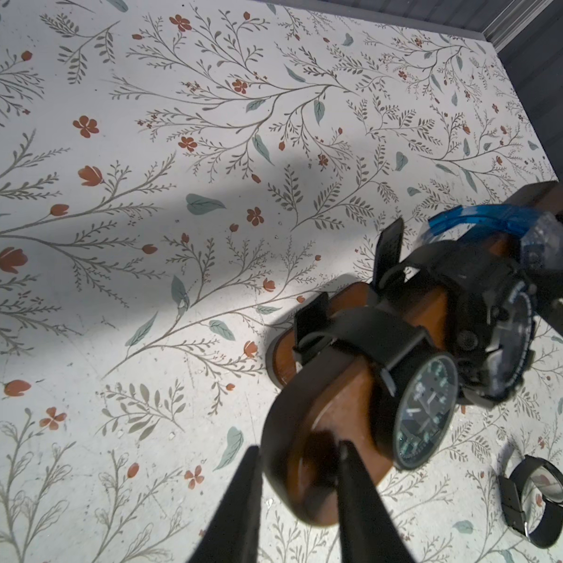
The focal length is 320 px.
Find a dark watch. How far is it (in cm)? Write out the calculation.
Location: (536, 470)
Edges: (513, 528), (557, 468)
Span in pixels = √((557 − 513)² + (528 − 468)²) = 74 px
Actual span ≈ 7.0 cm
Distance from the camera = focal length × actual span / span in pixels = 320 × 7.0 / 74 = 30.3 cm
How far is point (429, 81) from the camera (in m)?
0.468
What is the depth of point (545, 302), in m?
0.138
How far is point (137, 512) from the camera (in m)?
0.192
